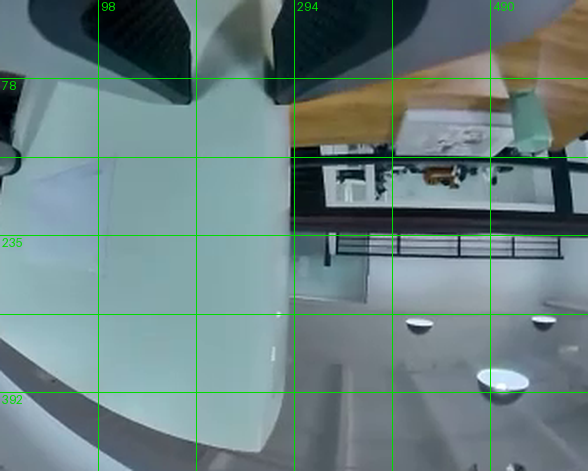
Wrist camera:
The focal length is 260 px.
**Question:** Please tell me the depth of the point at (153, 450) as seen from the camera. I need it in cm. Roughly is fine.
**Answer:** 102 cm

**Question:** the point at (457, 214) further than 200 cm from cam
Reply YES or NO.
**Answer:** NO

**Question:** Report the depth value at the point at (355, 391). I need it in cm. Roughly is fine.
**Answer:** 487 cm

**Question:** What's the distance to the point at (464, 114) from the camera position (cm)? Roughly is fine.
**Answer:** 53 cm

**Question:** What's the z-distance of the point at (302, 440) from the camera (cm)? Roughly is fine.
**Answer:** 334 cm

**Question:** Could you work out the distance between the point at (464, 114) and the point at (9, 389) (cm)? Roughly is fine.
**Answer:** 288 cm

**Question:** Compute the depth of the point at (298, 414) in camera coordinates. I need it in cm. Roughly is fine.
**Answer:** 401 cm

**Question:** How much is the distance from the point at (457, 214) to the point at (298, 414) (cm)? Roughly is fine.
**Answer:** 444 cm

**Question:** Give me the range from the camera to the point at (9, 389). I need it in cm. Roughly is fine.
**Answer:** 107 cm

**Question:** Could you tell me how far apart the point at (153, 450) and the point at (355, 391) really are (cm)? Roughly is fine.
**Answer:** 472 cm

